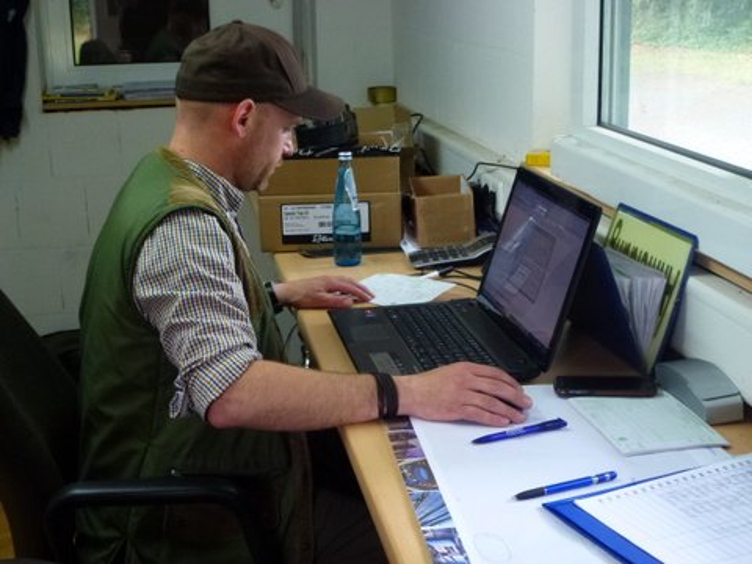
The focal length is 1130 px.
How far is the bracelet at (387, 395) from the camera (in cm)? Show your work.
Endpoints: (384, 373), (390, 419)
Actual size ≈ 6.4 cm
Size in the image = √((390 − 384)² + (419 − 373)²) = 46 px
Depth = focal length × actual size ÷ size in the image = 1130 × 6.4 ÷ 46 = 157.2 cm
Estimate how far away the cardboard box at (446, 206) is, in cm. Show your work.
Endpoints: (441, 175), (441, 245)
Actual size ≈ 15.9 cm
Size in the image = 245 − 175 = 70 px
Depth = focal length × actual size ÷ size in the image = 1130 × 15.9 ÷ 70 = 256.7 cm
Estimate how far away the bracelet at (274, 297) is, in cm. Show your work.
Endpoints: (267, 281), (279, 312)
Actual size ≈ 6.1 cm
Size in the image = √((279 − 267)² + (312 − 281)²) = 33 px
Depth = focal length × actual size ÷ size in the image = 1130 × 6.1 ÷ 33 = 208.9 cm
